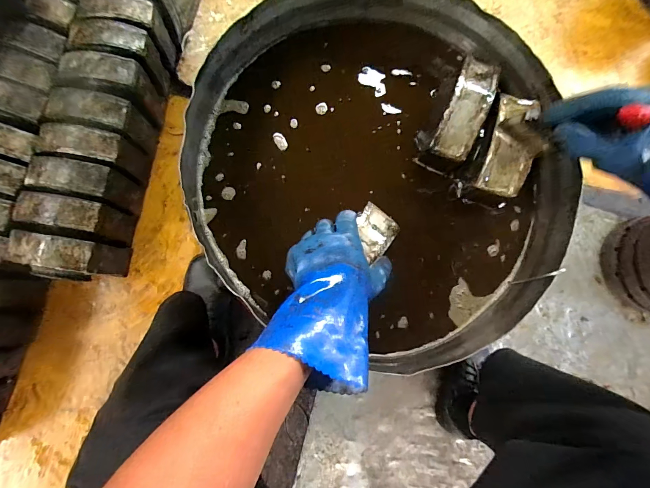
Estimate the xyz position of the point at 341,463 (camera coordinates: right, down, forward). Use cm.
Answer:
(3.9, 51.6, 76.4)

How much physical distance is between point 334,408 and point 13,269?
2.537ft

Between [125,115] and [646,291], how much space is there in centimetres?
131.3

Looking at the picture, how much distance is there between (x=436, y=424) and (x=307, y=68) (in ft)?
2.74

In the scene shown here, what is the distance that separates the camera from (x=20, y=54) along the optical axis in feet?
2.24

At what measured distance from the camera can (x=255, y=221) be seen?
51.9 cm

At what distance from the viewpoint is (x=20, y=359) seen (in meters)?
0.73

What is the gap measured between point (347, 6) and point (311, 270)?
18.24 inches

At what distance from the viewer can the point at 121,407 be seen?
0.29 meters

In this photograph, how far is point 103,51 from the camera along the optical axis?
687 millimetres

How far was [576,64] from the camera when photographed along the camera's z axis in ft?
3.40

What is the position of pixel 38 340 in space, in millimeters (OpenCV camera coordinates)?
(-660, 221, 748)

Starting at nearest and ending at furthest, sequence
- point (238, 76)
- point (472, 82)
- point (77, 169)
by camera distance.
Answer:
point (472, 82) → point (238, 76) → point (77, 169)

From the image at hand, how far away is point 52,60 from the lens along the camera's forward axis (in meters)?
0.69

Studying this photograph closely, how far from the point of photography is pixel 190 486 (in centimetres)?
21.2

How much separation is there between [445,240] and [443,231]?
0.64 inches

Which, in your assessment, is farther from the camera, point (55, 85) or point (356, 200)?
point (55, 85)

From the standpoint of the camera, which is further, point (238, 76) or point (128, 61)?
point (128, 61)

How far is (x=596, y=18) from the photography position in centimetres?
106.0

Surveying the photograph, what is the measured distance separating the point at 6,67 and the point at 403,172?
2.756ft

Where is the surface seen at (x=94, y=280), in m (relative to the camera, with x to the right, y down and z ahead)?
(-0.560, 0.088, 0.791)

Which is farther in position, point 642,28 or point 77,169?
point 642,28

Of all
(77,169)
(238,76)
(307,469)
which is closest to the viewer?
(238,76)
